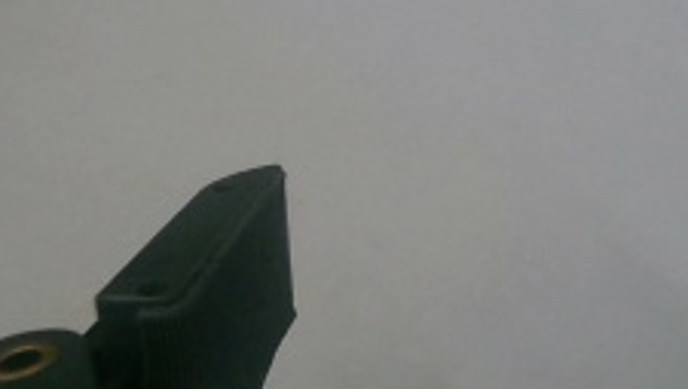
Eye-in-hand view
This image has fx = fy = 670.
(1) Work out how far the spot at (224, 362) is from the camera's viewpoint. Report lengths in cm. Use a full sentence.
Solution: Seen from the camera, the spot at (224, 362) lies at a depth of 7.8 cm.
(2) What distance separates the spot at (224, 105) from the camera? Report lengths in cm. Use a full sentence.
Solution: From where the picture was taken, the spot at (224, 105) is about 23.3 cm away.
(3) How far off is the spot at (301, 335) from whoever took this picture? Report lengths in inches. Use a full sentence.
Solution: The estimated depth of the spot at (301, 335) from the camera is 6.5 in.
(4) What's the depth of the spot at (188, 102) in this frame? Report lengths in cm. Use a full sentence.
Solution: The z-distance from the camera to the spot at (188, 102) is 23.6 cm.
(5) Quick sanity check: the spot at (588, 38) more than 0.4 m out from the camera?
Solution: No.
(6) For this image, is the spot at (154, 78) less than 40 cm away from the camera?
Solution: Yes.
